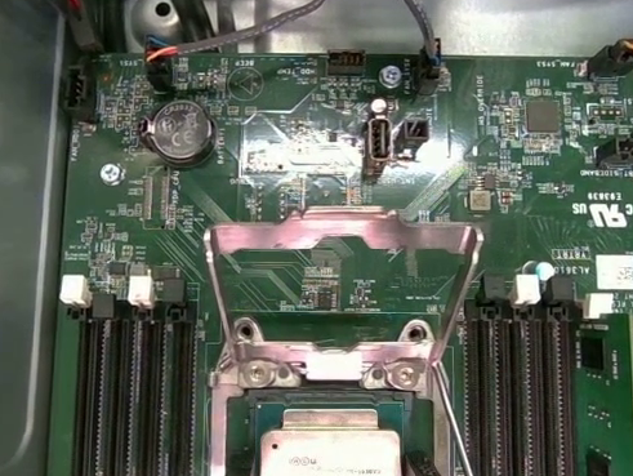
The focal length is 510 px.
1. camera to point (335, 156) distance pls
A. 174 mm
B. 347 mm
A.
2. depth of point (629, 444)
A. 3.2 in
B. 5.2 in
B.
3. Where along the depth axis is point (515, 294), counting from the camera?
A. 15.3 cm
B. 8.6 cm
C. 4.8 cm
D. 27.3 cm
A.
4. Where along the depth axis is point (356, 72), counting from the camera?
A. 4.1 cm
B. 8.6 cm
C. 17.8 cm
C.
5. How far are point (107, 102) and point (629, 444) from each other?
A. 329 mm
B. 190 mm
B.
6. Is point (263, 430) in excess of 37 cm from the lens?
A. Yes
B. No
B.
